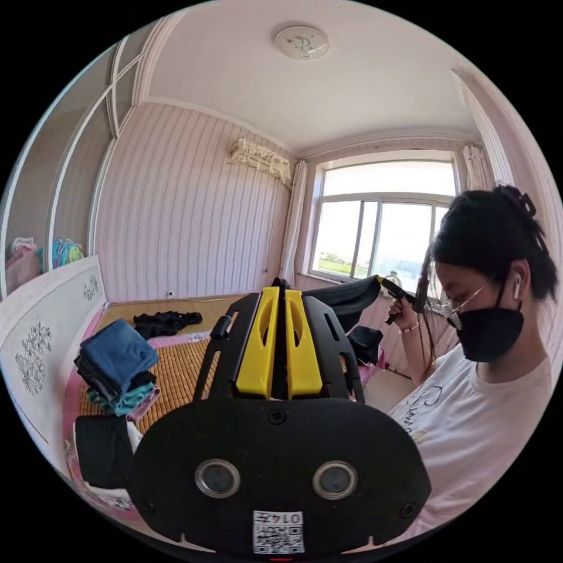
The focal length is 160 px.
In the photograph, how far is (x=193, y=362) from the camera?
104.5 cm

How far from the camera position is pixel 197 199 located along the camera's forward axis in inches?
74.47

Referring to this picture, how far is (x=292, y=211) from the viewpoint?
112.07 inches

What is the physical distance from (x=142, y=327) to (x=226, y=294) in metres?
1.540

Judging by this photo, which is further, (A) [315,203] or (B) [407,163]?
(A) [315,203]

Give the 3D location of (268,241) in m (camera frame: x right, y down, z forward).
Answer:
(-0.276, -0.802, 2.887)

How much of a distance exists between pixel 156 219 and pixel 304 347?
2.423 metres

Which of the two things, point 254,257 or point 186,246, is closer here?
point 186,246

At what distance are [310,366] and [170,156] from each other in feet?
8.627

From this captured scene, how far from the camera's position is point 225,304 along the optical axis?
219.3 cm

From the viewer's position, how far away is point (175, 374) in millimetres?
875

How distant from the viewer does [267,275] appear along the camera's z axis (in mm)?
3105

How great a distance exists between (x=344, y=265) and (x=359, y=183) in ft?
4.816

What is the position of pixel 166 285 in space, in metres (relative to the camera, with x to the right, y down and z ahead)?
(-1.639, -0.020, 1.978)

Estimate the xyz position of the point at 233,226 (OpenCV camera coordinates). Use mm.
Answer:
(-767, -921, 2372)

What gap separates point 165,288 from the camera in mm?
1972

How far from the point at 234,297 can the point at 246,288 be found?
1.337 ft

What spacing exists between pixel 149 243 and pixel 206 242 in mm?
807

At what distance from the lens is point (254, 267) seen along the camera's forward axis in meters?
2.854

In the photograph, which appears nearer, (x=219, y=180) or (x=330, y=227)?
(x=219, y=180)

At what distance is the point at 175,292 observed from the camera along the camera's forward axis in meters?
2.082
